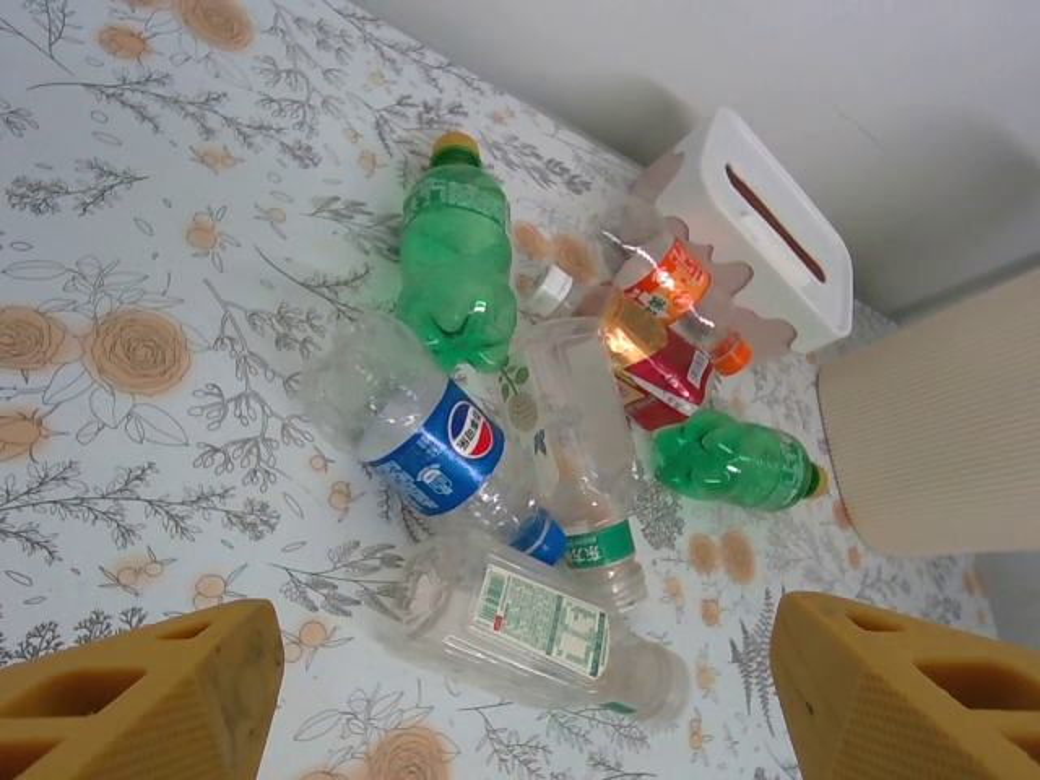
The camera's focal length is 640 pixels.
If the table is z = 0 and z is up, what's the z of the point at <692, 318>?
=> 1.7 inches
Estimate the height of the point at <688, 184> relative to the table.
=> 3.0 inches
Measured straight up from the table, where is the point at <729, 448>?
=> 2.1 inches
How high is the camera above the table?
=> 11.5 inches
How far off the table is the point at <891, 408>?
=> 2.6 inches
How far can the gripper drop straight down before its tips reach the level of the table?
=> 8.4 inches
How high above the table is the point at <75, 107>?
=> 0.0 inches
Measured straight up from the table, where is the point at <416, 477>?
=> 1.6 inches
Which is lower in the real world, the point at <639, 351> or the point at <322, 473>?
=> the point at <322, 473>
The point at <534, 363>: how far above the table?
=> 2.0 inches
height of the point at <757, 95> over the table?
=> 3.4 inches
